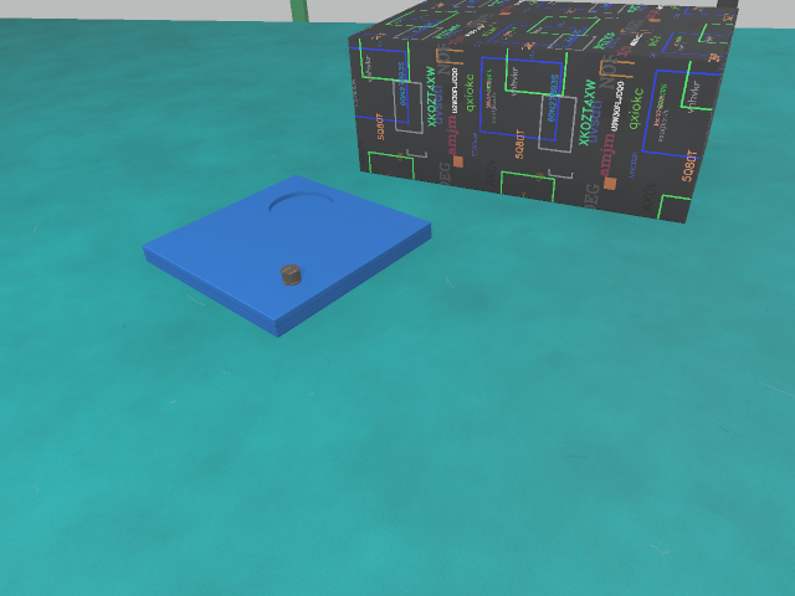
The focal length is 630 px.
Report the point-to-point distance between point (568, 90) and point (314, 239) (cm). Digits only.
16.5
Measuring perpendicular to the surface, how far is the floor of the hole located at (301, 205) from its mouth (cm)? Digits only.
0.3
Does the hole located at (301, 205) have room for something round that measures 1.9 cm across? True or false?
True.
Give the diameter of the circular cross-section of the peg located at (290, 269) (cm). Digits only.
0.9
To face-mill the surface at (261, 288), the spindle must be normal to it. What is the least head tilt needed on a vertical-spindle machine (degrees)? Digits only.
0
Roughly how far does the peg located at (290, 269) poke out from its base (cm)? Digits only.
0.7
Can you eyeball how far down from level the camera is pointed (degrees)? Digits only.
35
